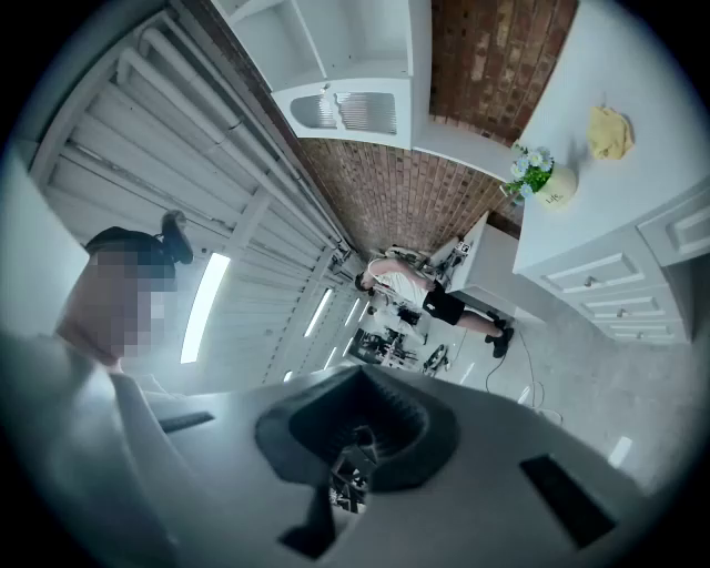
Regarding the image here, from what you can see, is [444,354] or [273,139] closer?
[273,139]

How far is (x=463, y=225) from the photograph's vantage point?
52.18 inches

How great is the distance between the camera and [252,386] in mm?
2851

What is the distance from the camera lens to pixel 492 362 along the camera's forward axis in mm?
1263

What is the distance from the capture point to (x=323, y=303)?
355.5 centimetres

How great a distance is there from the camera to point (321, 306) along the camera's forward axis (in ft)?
11.596

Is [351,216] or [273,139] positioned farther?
[351,216]

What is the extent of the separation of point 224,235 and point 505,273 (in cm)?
253.3

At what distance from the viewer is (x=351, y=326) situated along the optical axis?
4.498 metres

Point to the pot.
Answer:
(558, 189)

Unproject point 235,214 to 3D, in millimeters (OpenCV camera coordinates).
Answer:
(-1363, -729, 1499)

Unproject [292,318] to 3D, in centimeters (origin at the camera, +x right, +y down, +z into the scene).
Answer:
(-145.2, 79.3, 334.3)

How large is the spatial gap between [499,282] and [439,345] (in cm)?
205.9

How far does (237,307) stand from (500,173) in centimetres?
286.2

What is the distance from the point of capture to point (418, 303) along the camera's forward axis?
1.425 m

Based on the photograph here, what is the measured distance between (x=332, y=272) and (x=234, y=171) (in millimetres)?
2968

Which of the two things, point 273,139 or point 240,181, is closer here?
point 273,139

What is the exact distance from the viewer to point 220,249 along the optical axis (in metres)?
1.477
